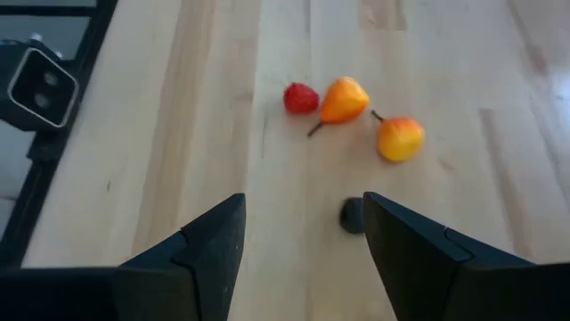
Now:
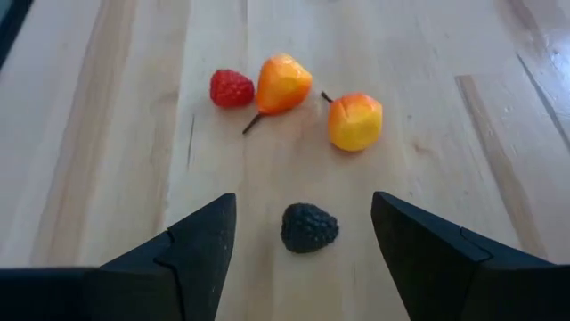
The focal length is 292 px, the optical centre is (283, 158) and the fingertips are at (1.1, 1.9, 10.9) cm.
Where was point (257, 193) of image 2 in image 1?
[316, 185]
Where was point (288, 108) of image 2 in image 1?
[345, 120]
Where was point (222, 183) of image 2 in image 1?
[289, 174]
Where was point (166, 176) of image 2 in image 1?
[244, 162]
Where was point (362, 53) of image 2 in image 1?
[405, 79]
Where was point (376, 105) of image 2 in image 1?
[420, 129]
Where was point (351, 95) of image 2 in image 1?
[400, 118]
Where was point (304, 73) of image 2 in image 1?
[364, 95]
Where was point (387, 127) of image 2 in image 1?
[425, 145]
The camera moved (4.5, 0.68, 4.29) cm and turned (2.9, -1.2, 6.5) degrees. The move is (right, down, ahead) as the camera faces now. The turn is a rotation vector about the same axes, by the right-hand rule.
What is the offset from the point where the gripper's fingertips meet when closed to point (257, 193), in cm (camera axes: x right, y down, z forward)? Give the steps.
Match in image 1: (316, 185)
Lens distortion: small
Corrected for the turn = (316, 185) rotated by (-2.9, 1.2, -6.5) degrees = (326, 196)
Parallax in x = 326 − 257 = 69 px
Pixels from centre = 326 − 283 = 43 px
Depth = (focal length × move right − pixels from centre × move ahead) / parallax = (292 × 4.5 − 43 × 4.29) / 69 = (1314 − 184.47) / 69 = 1129.53 / 69 = 16.4 cm
Right of the camera = (x − centre x) × depth / focal length = (257 − 283) × 16.4 / 292 = -1.5 cm
Down from the camera = (y − centre y) × depth / focal length = (193 − 158) × 16.4 / 292 = 2.0 cm
From the fingertips = (right, down, depth) − fingertips = (-1.5, 2.0, 16.4) − (1.1, 1.9, 10.9) = (-2.6, 0.1, 5.5) cm
Would closing now pinch that exact spot? no
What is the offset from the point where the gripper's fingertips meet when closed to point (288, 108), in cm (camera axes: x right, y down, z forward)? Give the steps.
Match in image 1: (345, 120)
Lens distortion: small
Corrected for the turn = (345, 120) rotated by (-2.9, 1.2, -6.5) degrees = (347, 128)
Parallax in x = 347 − 288 = 59 px
Pixels from centre = 347 − 283 = 64 px
Depth = (focal length × move right − pixels from centre × move ahead) / parallax = (292 × 4.5 − 64 × 4.29) / 59 = (1314 − 274.56) / 59 = 1039.44 / 59 = 17.6 cm
Right of the camera = (x − centre x) × depth / focal length = (288 − 283) × 17.6 / 292 = 0.3 cm
Down from the camera = (y − centre y) × depth / focal length = (108 − 158) × 17.6 / 292 = -3.0 cm
From the fingertips = (right, down, depth) − fingertips = (0.3, -3.0, 17.6) − (1.1, 1.9, 10.9) = (-0.8, -4.9, 6.7) cm
Would closing now pinch that exact spot? no
